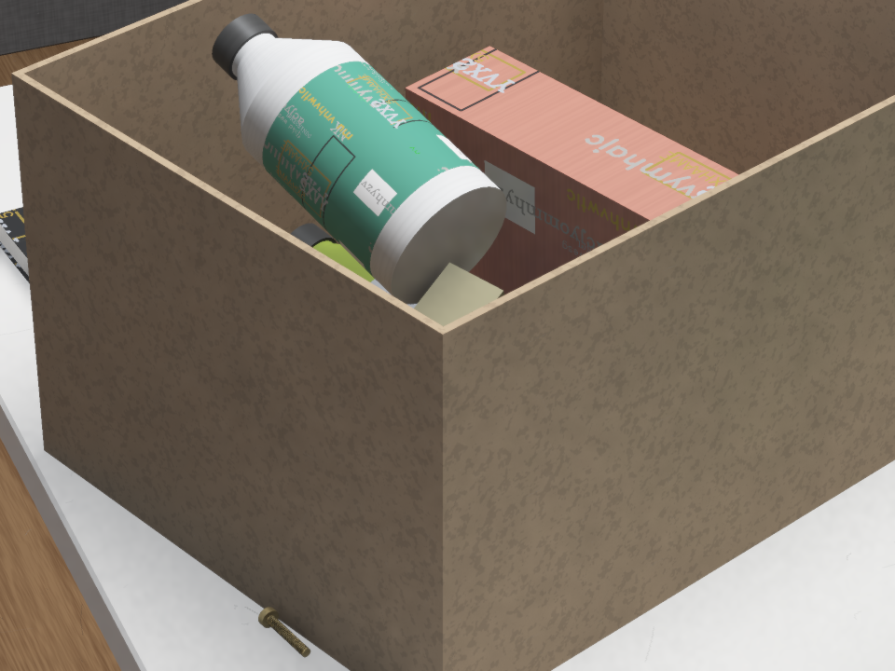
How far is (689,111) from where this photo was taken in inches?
68.86

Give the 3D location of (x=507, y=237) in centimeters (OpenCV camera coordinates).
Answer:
(3.0, -5.0, 159.2)

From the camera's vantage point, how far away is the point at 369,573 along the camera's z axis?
1.423 meters

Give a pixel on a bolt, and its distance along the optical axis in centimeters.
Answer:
[273,622], 148.8 centimeters

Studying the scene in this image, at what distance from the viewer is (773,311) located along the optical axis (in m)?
1.472

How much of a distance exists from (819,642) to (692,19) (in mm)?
395

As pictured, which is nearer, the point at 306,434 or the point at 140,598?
the point at 306,434

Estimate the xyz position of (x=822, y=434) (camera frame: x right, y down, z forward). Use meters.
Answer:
(0.184, 0.049, 1.548)

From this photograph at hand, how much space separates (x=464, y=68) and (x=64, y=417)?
10.65 inches

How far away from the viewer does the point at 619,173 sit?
5.030 feet

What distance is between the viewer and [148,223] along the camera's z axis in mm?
1449

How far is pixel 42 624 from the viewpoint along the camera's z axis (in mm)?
2896

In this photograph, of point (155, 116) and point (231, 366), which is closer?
point (231, 366)

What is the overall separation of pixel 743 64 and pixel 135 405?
0.400 metres

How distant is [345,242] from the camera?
1.441 m

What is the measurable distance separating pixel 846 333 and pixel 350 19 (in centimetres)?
31.1

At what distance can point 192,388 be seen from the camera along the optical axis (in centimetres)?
147.7

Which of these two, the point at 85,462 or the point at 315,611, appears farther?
the point at 85,462
